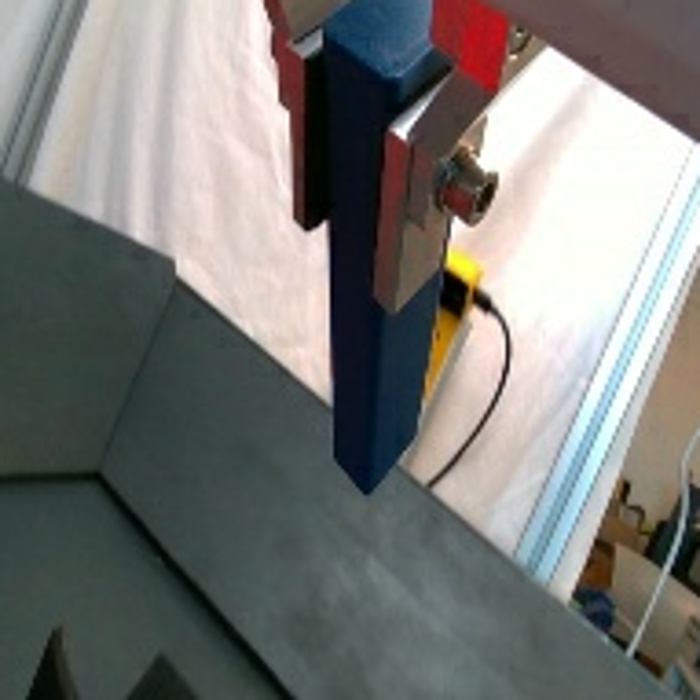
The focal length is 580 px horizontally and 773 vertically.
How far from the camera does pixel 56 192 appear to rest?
92.9cm

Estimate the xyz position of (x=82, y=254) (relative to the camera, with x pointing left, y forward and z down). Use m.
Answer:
(0.276, 0.579, -0.074)

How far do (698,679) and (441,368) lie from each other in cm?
130.3

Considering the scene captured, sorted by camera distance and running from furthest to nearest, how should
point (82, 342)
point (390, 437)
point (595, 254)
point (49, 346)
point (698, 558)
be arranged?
point (698, 558) > point (595, 254) > point (82, 342) > point (49, 346) > point (390, 437)

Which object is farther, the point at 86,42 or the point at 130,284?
the point at 86,42

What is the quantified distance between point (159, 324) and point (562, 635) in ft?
1.60

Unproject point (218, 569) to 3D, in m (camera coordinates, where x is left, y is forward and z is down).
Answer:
(0.118, 0.507, 0.148)

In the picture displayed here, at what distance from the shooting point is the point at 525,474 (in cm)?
63.2

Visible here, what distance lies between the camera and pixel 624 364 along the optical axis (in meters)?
0.59

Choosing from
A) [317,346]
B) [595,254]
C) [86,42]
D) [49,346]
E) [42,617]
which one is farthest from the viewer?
[86,42]

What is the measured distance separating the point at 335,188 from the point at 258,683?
16.18 inches

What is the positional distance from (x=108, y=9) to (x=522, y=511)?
0.86 meters

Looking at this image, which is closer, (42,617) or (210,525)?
(42,617)

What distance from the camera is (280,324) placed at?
0.76 metres

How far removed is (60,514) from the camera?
48.0 cm

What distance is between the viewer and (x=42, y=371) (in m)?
0.51

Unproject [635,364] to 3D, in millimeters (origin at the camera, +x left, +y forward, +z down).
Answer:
(-287, 585, 11)

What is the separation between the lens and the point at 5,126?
0.94m

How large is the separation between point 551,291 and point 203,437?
1.303ft

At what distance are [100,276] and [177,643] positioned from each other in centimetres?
30.6

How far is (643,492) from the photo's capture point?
186.47 inches

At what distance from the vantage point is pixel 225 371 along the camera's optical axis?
63.1 cm
